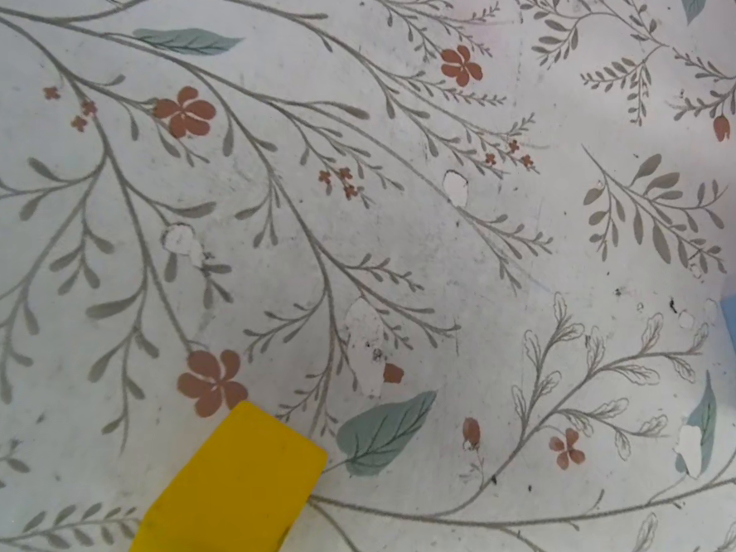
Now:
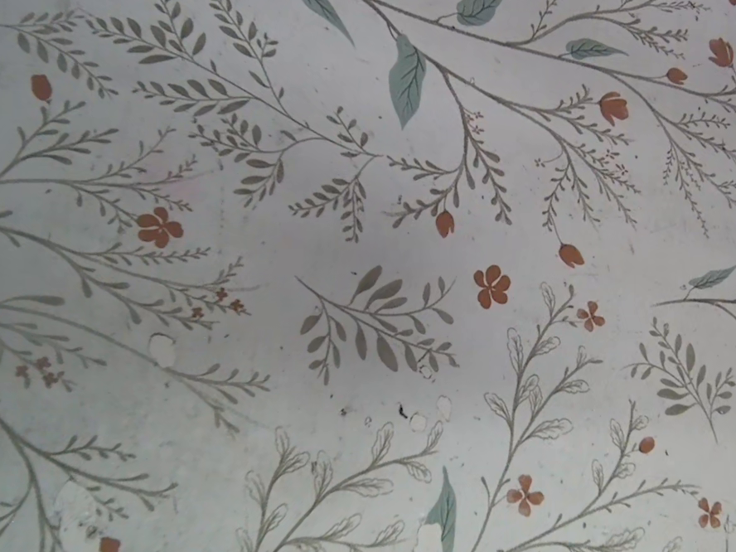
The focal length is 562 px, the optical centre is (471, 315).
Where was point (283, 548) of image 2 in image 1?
[553, 415]
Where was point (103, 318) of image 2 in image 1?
[403, 143]
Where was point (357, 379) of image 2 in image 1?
[633, 262]
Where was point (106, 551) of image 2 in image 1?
[389, 378]
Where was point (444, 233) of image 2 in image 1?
[720, 137]
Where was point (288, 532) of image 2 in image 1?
[560, 401]
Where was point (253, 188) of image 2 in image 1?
[549, 48]
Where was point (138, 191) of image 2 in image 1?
[444, 24]
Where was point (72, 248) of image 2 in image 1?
[380, 66]
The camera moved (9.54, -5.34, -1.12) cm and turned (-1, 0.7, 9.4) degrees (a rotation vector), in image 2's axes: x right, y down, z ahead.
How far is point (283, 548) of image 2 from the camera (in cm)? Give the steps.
Same point in image 1: (553, 415)
Lens distortion: small, but non-square pixels can throw off triangulation
Estimated depth ≈ 19.6 cm
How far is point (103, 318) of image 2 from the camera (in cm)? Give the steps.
Same point in image 1: (403, 143)
Lens distortion: small, but non-square pixels can throw off triangulation
Estimated depth ≈ 19.6 cm
